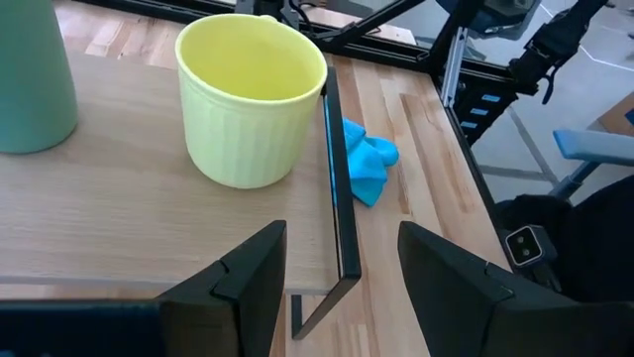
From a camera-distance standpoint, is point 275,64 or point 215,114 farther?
point 275,64

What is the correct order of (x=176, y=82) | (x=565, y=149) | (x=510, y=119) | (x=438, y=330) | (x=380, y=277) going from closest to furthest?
(x=438, y=330) → (x=176, y=82) → (x=380, y=277) → (x=565, y=149) → (x=510, y=119)

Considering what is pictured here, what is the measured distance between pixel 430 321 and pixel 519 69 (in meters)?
0.830

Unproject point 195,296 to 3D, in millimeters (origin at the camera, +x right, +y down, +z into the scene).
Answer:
(-23, 21, 59)

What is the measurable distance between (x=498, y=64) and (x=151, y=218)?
83.0 centimetres

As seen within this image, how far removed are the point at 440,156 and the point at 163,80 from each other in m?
0.435

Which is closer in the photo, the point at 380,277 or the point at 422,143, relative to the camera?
the point at 380,277

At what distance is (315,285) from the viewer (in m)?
0.208

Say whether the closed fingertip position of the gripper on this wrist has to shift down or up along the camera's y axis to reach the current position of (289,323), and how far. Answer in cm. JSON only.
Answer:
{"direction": "down", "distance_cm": 12.6}

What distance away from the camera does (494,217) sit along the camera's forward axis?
0.491m

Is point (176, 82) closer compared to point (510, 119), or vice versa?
point (176, 82)

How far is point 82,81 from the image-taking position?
0.255 m

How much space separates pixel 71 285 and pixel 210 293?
174 mm

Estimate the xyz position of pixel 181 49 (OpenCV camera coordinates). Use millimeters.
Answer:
(-74, -72, 172)

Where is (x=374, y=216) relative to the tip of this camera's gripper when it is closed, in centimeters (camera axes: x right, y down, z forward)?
(6.5, 2.8, 32.5)

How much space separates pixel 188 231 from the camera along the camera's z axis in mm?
207

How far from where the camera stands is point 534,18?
2.115 meters

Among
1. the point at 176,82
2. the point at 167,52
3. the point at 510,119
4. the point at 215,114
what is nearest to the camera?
the point at 215,114

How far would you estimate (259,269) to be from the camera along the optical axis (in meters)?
0.071

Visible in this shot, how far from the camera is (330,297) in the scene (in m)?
0.213

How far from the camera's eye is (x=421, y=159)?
0.526 m

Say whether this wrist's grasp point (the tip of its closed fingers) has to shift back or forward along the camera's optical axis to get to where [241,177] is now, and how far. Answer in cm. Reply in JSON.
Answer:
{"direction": "forward", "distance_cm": 10.6}

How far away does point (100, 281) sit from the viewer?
179 millimetres

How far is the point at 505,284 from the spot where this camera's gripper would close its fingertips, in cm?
5.3

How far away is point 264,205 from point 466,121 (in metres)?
0.718

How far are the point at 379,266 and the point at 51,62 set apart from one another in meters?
0.355

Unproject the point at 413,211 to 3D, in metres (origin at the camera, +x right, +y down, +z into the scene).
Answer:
(0.134, 0.042, 0.458)
